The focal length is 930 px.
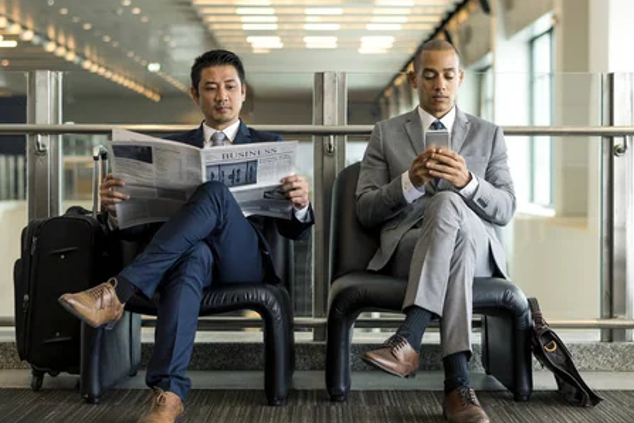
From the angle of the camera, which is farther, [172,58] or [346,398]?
[172,58]

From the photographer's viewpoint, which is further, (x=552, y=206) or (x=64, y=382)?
(x=552, y=206)

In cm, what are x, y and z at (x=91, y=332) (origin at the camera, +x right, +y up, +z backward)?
(-75, -40, -310)

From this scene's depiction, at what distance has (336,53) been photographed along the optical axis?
15.6 metres

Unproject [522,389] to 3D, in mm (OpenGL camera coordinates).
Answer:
(700, -606, -3204)

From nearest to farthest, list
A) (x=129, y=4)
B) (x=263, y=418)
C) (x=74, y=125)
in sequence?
(x=263, y=418) → (x=74, y=125) → (x=129, y=4)

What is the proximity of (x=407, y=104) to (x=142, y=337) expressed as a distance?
4.82 ft

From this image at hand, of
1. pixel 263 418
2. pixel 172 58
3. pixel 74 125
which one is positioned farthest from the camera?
pixel 172 58

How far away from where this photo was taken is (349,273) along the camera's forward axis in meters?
3.38

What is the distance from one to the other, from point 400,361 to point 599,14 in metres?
6.67

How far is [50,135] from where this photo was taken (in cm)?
379

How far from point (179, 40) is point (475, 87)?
10.9m

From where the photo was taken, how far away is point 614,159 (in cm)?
385

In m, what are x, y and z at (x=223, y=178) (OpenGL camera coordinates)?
(-0.31, 0.11, -3.11)

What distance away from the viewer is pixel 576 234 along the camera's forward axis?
4063 mm

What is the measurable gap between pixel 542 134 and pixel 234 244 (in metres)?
1.41

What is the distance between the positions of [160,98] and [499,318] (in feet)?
5.37

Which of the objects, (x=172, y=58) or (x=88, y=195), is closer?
(x=88, y=195)

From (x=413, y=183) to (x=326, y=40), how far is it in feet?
39.1

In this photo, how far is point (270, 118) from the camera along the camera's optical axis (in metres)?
3.84

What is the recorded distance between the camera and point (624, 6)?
8429 millimetres

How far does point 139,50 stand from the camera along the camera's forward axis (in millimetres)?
14894

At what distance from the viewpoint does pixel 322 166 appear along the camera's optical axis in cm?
381
